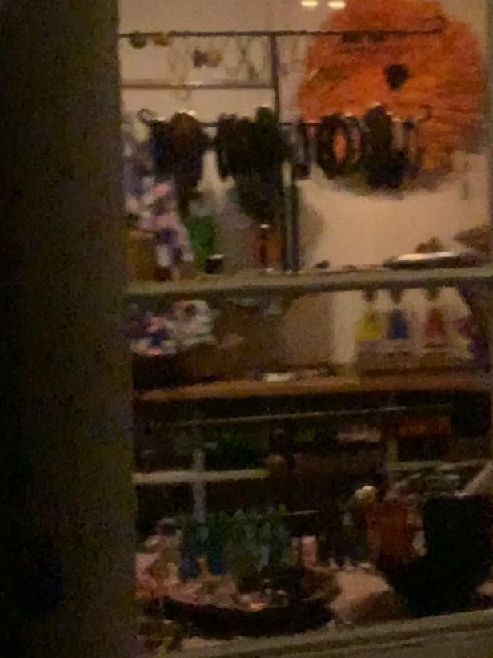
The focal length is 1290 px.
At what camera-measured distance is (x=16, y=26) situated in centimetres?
147

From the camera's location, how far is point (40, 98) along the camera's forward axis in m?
1.50

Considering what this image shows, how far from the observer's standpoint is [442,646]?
174 cm

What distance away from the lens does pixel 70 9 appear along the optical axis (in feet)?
4.97

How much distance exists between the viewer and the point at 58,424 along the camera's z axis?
1556 mm

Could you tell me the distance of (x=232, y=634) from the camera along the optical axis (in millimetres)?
1752

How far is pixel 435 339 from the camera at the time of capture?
4.56 m

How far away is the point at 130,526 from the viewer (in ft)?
5.42

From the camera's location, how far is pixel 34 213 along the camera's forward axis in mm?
1508
